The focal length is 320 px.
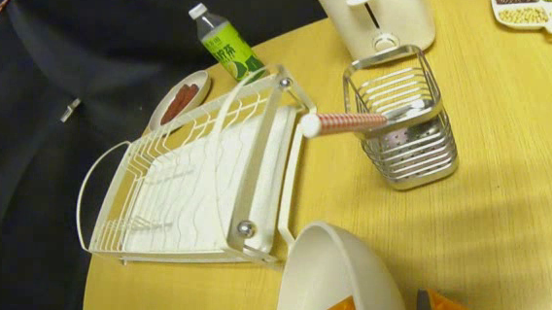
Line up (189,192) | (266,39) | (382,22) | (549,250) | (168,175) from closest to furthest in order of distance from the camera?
(549,250) < (382,22) < (189,192) < (168,175) < (266,39)

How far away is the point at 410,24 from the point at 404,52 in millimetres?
125

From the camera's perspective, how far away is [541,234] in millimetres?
164

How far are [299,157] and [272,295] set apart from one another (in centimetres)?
18.7

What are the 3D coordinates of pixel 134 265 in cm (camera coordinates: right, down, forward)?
(-26.4, 20.1, 48.3)

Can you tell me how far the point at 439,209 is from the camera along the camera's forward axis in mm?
236

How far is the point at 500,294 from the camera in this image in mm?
158

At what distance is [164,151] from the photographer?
64.4 cm

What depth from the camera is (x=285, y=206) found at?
313 millimetres

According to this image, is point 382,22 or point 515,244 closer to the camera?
point 515,244

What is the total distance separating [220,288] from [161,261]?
5.72 inches

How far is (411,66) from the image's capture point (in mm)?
382

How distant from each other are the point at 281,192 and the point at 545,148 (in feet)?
0.899

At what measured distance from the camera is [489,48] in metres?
0.322

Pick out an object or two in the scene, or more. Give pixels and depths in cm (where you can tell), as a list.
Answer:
- dish rack [196, 181]: 48.8 cm
- wire basket [405, 127]
- spoon [342, 122]: 19.0 cm
- bottle [225, 43]: 51.4 cm
- toaster [373, 1]: 32.5 cm
- small dish [179, 98]: 76.3 cm

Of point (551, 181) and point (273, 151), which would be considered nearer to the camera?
point (551, 181)

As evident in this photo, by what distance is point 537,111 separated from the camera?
231 millimetres

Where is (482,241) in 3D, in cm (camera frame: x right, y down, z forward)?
(15.1, 7.7, 19.4)
